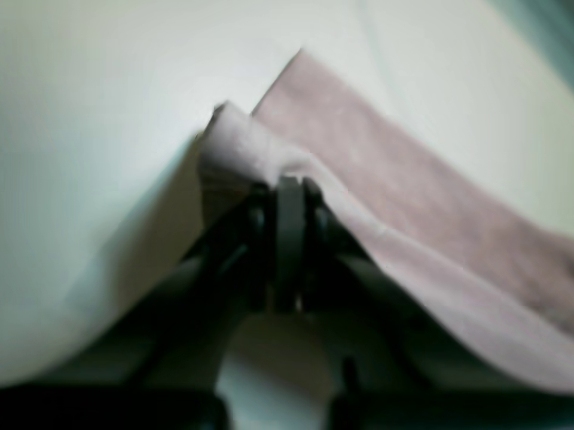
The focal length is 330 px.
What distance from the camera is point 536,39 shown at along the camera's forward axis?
0.405 metres

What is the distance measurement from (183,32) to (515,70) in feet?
1.193

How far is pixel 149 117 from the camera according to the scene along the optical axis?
0.210 m

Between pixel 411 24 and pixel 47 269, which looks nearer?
pixel 47 269

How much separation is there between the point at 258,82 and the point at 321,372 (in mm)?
214

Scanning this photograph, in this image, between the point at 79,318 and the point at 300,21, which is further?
the point at 300,21

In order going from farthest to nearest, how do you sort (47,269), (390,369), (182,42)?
1. (182,42)
2. (47,269)
3. (390,369)

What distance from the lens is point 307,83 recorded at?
252 mm

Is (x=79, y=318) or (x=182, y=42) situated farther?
(x=182, y=42)

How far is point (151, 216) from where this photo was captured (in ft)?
0.650

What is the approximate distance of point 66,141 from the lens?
18.8 cm

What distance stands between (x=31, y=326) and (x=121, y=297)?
4.5cm

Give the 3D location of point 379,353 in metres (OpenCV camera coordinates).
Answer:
(0.018, 0.027, 0.064)

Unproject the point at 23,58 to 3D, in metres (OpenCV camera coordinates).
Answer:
(-0.157, -0.093, 0.188)

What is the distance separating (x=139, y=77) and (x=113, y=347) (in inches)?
8.11

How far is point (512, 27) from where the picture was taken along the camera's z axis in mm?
390

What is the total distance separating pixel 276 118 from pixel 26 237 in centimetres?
16.9

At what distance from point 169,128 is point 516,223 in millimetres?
310

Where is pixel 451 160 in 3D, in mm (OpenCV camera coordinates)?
(151, -50, 303)

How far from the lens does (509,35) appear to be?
383mm

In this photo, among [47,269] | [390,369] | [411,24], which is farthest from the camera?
[411,24]

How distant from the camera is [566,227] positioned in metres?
0.355

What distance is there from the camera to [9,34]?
0.614ft
